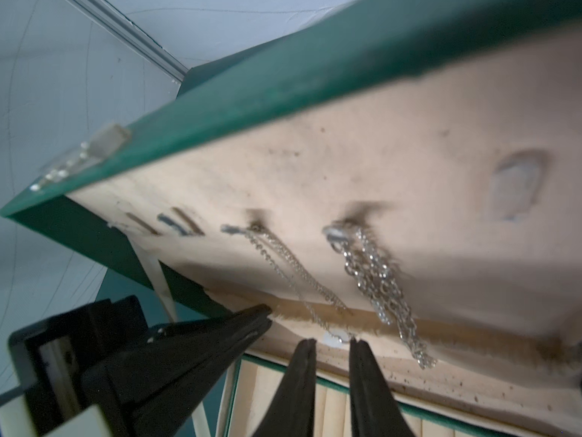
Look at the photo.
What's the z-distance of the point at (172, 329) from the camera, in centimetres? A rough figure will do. 16 cm.
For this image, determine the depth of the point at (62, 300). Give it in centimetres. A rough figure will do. 57 cm.
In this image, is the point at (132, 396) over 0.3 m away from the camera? No.
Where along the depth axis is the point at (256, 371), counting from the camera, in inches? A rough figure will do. 9 in.
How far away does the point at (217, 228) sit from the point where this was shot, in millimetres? 113 mm.
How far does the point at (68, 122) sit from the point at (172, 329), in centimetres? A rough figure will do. 59 cm.
